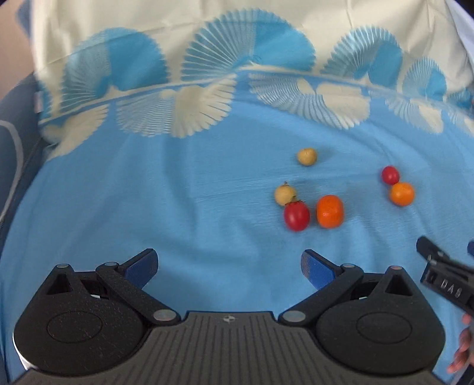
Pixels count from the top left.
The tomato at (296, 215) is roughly 2.9 centimetres across.
